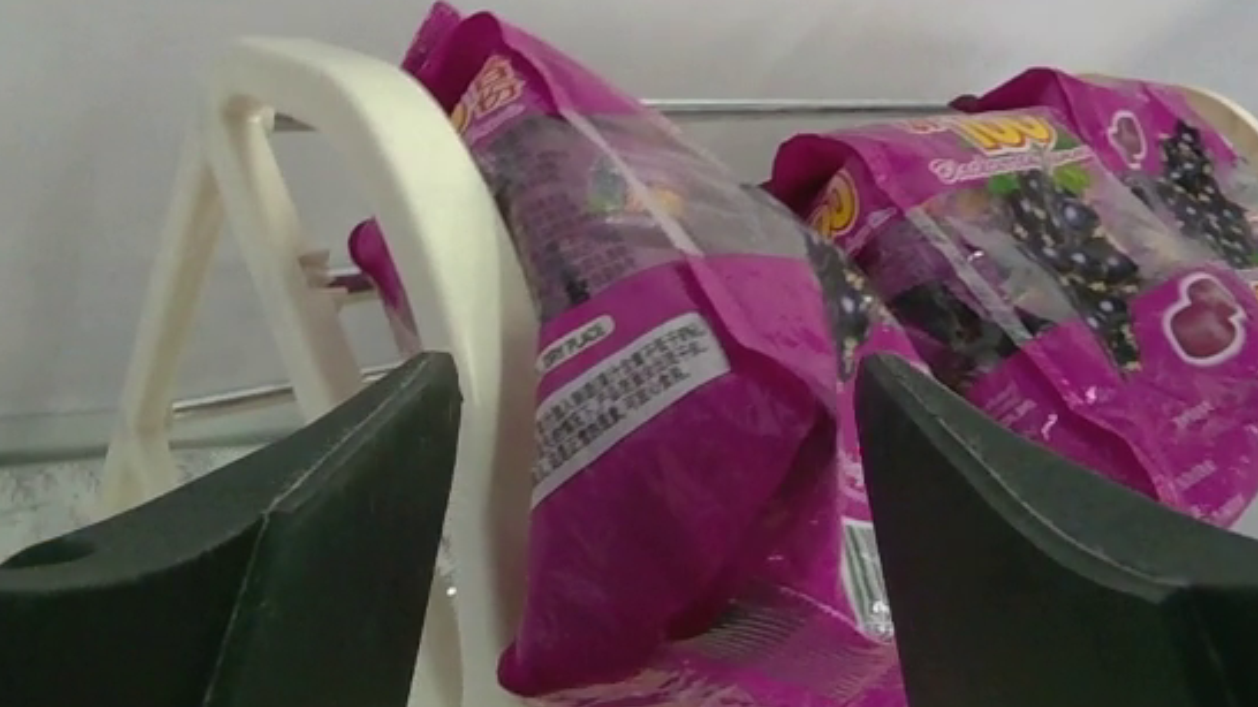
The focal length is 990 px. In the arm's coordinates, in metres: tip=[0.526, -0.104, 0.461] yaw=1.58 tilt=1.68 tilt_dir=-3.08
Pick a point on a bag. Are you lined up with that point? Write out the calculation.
Bag: pixel (685, 434)
Spot straight below the gripper: (633, 393)
Error right in the image ≈ 0.008 m
Error up in the image ≈ -0.006 m
Image right, in the arm's axes = (cos(yaw), sin(yaw)) = (cos(1.58), sin(1.58)) = (-0.009, 1.000)
Image up, in the arm's axes = (-sin(yaw), cos(yaw)) = (-1.000, -0.009)
Move = error right × image right + error up × image up = 0.008 × (-0.009, 1.000) + (-0.006) × (-1.000, -0.009) = (0.006, 0.008) m
Target = tip + move = (0.526, -0.104) + (0.006, 0.008) = (0.532, -0.096) m
Distance to move = √(0.006² + 0.008²) = 0.010 m
Lined up (within 0.02 m)? 0.010 < 0.02, so yes
